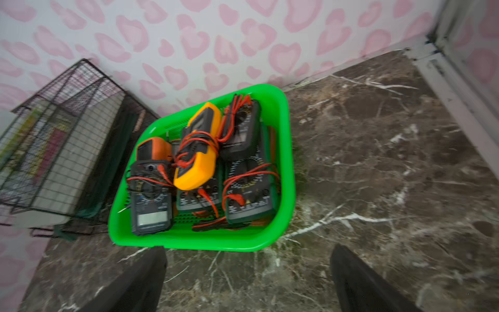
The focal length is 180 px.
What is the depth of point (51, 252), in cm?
56.7
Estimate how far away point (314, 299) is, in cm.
24.5
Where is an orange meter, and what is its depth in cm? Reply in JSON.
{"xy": [198, 151], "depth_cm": 25.0}
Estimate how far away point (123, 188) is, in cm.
37.8
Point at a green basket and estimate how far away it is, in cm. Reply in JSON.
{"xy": [252, 238], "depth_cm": 22.1}
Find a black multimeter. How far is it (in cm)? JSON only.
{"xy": [257, 187], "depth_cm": 25.7}
